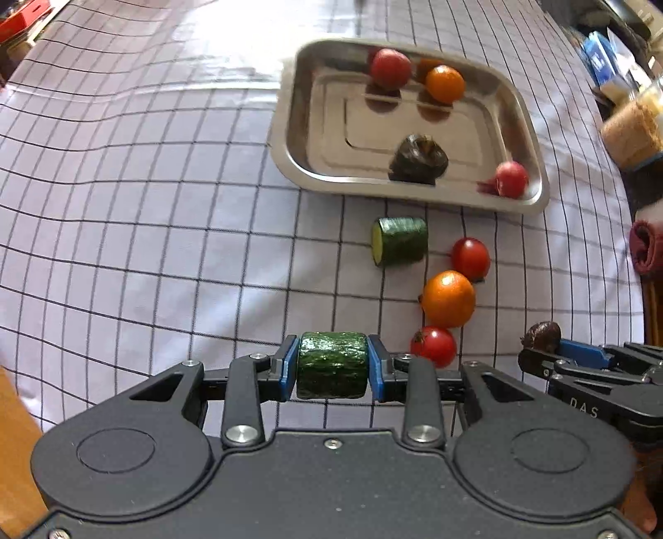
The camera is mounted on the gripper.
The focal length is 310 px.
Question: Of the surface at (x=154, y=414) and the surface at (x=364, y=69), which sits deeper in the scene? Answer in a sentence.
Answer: Between the surface at (x=154, y=414) and the surface at (x=364, y=69), the object deeper in the scene is the surface at (x=364, y=69).

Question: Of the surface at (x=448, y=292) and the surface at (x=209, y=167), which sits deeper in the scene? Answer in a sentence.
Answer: Between the surface at (x=448, y=292) and the surface at (x=209, y=167), the object deeper in the scene is the surface at (x=209, y=167).

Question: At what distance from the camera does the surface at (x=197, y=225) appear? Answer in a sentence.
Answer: In this image, the depth of the surface at (x=197, y=225) is roughly 0.232 m.

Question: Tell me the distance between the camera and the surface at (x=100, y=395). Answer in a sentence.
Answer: In this image, the depth of the surface at (x=100, y=395) is roughly 0.195 m.

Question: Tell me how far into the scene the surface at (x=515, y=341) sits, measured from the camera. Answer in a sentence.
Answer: The range from the camera to the surface at (x=515, y=341) is 0.241 m.

